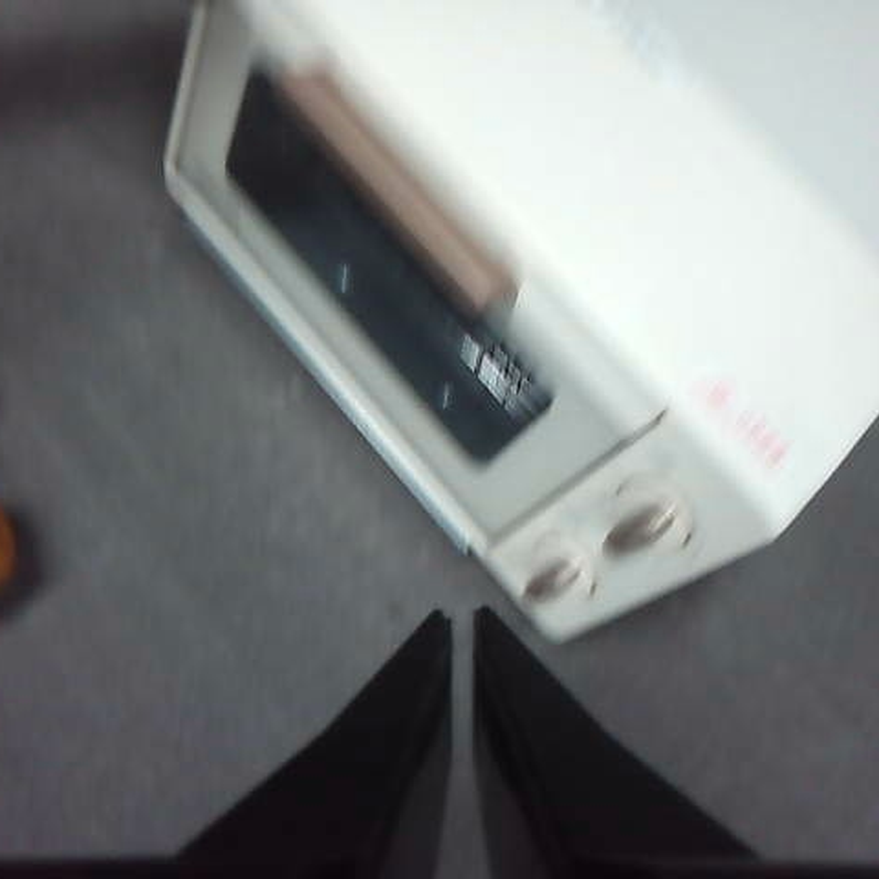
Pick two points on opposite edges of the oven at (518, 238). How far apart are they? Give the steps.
Physical span ≈ 26.6 cm
Edges: (341, 407), (690, 74)
Span in pixels = √((690 - 341)² + (407 - 74)²) = 482 px
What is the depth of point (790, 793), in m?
0.52
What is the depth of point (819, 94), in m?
0.67
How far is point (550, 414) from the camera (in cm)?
37.2
